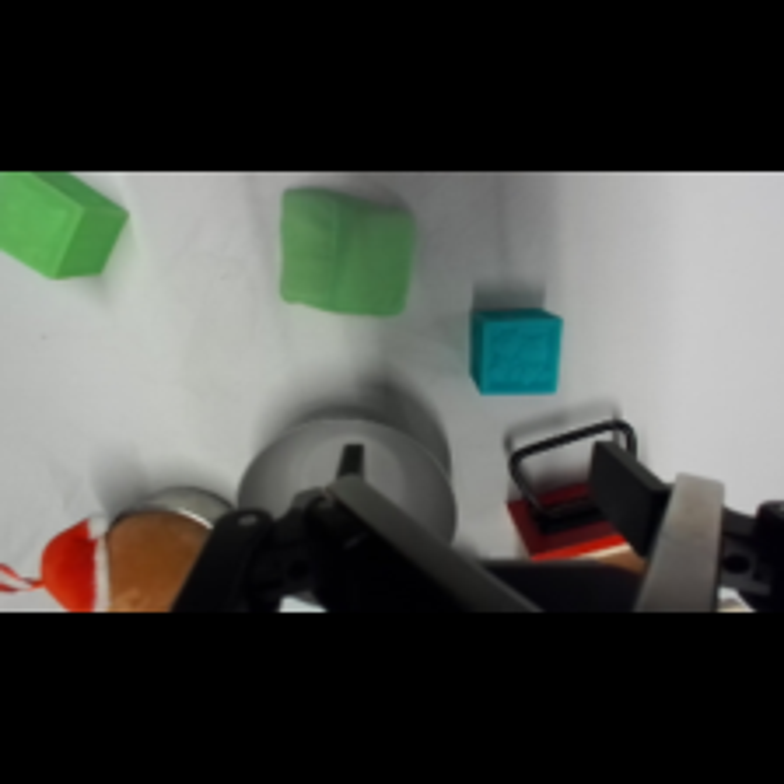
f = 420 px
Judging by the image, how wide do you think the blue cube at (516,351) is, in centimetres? roughly 5.9 centimetres
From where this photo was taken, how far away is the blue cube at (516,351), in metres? roughly 0.301 metres
